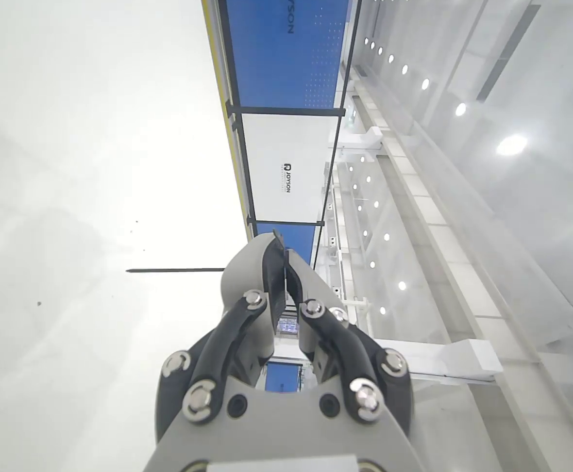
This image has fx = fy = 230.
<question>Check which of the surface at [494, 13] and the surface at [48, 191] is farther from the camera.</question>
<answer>the surface at [494, 13]</answer>
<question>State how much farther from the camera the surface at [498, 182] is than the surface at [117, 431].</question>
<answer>3.684 m</answer>
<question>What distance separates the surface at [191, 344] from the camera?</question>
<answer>0.321 m</answer>
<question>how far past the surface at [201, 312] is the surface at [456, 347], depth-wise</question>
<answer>3.017 m</answer>
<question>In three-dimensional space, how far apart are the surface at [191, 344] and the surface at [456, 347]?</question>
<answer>4.476 m</answer>
